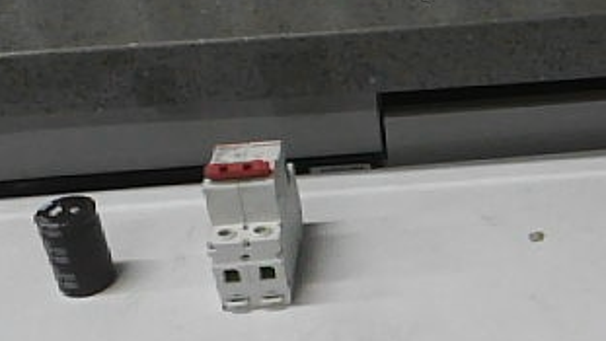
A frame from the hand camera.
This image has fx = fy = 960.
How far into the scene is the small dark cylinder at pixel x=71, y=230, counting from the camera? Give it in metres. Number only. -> 0.485
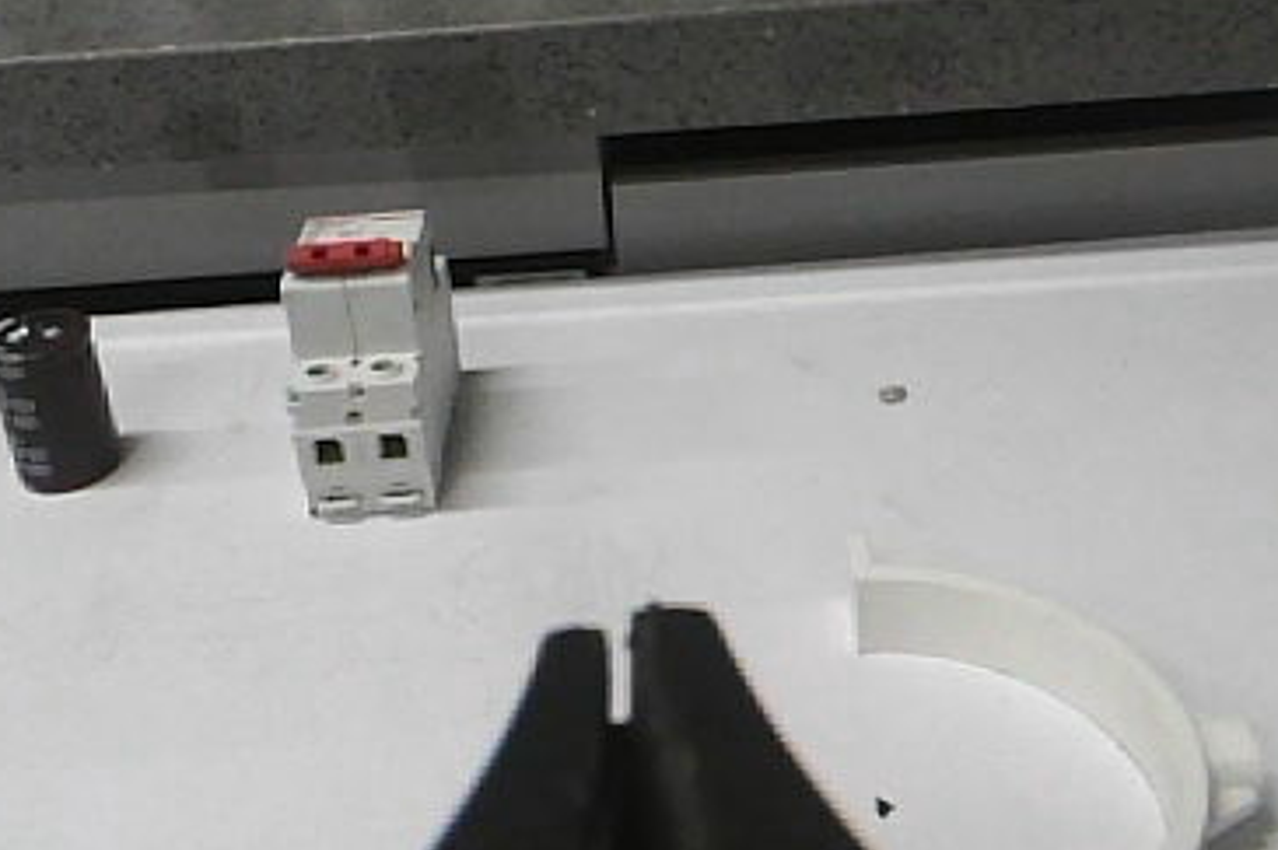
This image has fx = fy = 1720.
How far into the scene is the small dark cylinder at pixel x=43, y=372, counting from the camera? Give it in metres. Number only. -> 0.482
